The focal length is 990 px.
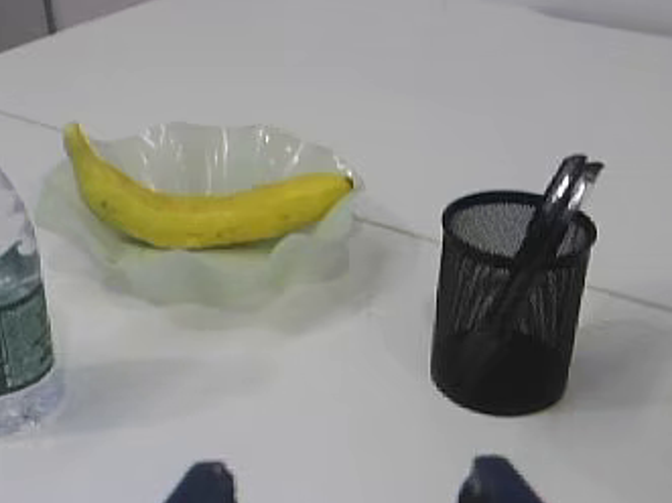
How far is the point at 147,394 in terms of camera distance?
0.566m

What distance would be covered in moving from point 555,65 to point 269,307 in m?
0.552

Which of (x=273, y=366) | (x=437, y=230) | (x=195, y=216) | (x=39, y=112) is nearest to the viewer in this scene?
(x=273, y=366)

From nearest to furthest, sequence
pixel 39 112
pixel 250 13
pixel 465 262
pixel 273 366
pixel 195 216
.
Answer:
pixel 465 262 < pixel 273 366 < pixel 195 216 < pixel 39 112 < pixel 250 13

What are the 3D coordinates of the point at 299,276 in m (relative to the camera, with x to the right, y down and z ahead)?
(-0.024, 0.017, 0.664)

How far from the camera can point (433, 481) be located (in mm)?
505

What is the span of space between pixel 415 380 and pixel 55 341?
0.724 feet

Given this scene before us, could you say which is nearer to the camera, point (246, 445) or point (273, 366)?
point (246, 445)

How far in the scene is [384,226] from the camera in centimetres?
74.8

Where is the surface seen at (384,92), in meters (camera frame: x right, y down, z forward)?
(0.048, -0.158, 0.991)

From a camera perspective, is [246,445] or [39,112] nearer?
[246,445]

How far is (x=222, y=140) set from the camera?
770 millimetres

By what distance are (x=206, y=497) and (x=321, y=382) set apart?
0.477m

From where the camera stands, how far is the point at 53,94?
0.983 meters

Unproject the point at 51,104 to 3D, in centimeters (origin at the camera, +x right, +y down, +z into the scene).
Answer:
(-27.1, -14.0, 96.1)

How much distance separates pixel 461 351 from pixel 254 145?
0.293 metres

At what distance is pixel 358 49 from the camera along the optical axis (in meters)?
1.108

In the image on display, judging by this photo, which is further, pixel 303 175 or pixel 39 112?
pixel 39 112

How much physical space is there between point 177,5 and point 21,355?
823mm

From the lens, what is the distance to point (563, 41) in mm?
1130

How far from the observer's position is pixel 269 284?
25.56 inches

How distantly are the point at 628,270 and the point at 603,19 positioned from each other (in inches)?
23.24

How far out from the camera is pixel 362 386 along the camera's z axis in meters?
0.574
